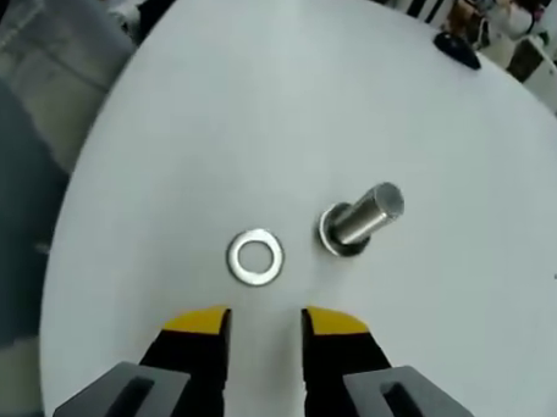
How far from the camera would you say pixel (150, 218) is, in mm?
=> About 157 mm
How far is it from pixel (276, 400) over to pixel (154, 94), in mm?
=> About 255 mm
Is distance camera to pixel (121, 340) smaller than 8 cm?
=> No
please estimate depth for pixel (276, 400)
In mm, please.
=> About 129 mm
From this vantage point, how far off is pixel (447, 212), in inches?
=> About 7.7 in
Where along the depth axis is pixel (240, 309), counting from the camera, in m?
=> About 0.147 m
